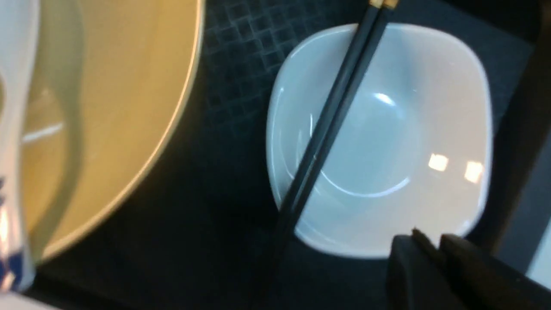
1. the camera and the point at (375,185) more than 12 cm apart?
Yes
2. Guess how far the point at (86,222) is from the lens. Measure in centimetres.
16.5 cm
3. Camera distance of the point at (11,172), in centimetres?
18.3 cm
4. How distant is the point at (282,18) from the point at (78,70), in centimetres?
12.4 cm
